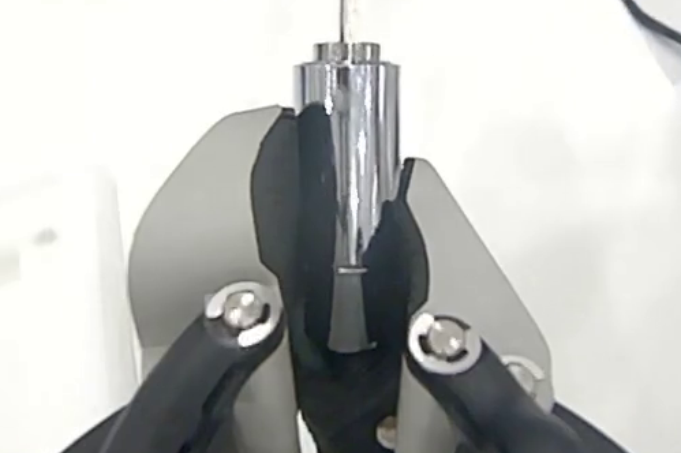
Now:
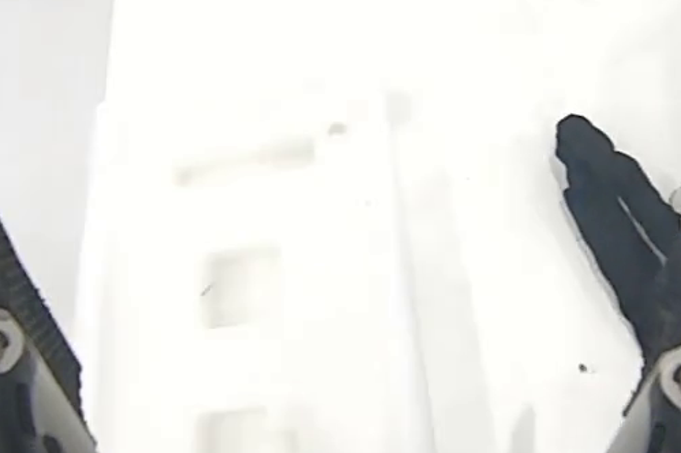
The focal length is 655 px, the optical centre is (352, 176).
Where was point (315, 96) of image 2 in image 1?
[23, 199]
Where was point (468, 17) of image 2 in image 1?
[204, 99]
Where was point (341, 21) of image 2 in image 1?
[68, 107]
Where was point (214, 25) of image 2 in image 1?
out of view
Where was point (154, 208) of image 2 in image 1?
out of view
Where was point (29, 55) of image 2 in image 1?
out of view
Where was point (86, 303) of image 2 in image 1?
out of view
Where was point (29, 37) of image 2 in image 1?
out of view
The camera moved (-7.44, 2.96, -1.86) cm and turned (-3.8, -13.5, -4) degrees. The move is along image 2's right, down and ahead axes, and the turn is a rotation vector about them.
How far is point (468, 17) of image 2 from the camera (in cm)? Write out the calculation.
In image 1: (204, 99)
Lens distortion: small
Without the rotation = (204, 99) rotated by (3.8, 13.5, 4) degrees = (367, 52)
Parallax in x = 367 - 468 = -101 px
Pixels from centre = 367 - 352 = 15 px
Depth = (focal length × move right - pixels from centre × move ahead) / parallax = (655 × (-7.44) - 15 × (-1.86)) / (-101) = (-4873.2 - (-27.9)) / (-101) = -4845.3 / (-101) = 48.0 cm
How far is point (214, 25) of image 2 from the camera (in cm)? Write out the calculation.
In image 1: out of view, so can't triangulate
Estimated depth ≈ 52.1 cm
